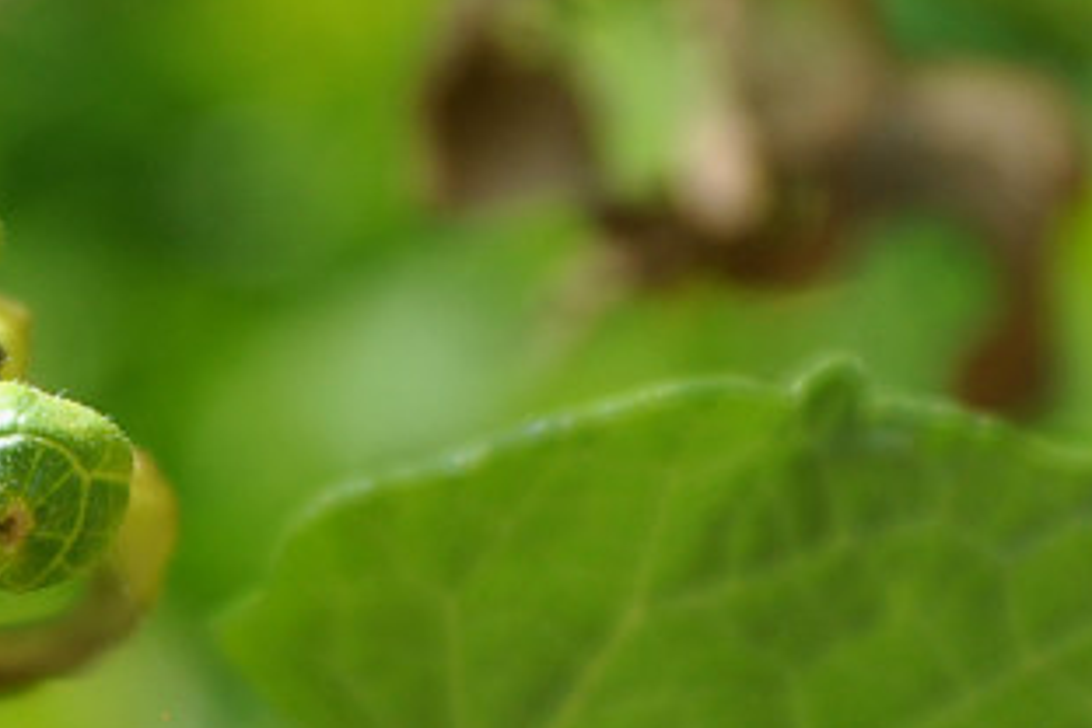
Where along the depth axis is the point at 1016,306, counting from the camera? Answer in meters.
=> Approximately 0.314 meters
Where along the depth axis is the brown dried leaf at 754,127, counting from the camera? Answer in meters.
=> Approximately 0.300 meters
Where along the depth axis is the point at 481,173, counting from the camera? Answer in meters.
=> Approximately 0.307 meters
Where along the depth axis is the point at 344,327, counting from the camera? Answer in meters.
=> Approximately 0.408 meters
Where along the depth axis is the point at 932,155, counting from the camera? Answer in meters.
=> Approximately 0.313 meters
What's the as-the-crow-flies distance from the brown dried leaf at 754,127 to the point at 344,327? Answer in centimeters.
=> Approximately 10.8 centimeters
